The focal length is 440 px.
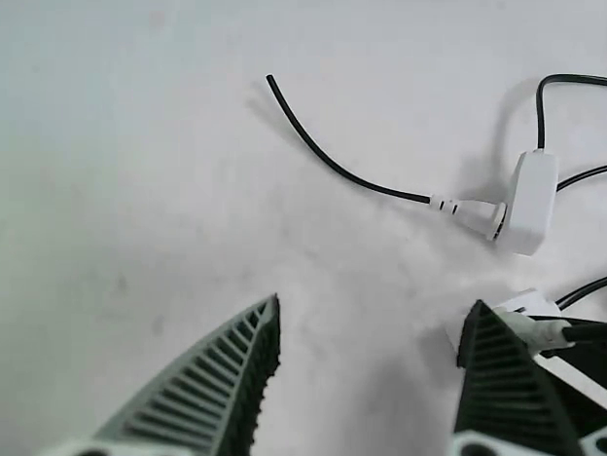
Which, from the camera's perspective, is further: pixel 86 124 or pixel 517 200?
pixel 86 124

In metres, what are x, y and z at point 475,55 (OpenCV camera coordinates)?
(0.116, -0.117, 0.300)

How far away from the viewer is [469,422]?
0.278 ft

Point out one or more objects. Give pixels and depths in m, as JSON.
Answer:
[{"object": "white block", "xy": [531, 201], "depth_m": 0.219}]

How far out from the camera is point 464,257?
241 mm

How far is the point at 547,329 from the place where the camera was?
0.157 metres

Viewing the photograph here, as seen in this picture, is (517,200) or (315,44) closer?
(517,200)

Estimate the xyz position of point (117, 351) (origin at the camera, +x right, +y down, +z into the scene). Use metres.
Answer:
(-0.094, 0.062, 0.222)

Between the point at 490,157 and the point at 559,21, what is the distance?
132mm

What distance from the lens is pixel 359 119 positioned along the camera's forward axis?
279 millimetres

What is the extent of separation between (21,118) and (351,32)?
22.4cm

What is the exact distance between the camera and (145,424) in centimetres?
8.2

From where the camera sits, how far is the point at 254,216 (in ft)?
0.824

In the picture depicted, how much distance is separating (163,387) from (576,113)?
0.973ft

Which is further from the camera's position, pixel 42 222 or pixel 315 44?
pixel 315 44

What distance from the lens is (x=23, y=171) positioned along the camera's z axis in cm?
26.3

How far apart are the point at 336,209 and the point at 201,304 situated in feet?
0.298

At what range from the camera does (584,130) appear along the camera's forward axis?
10.83 inches
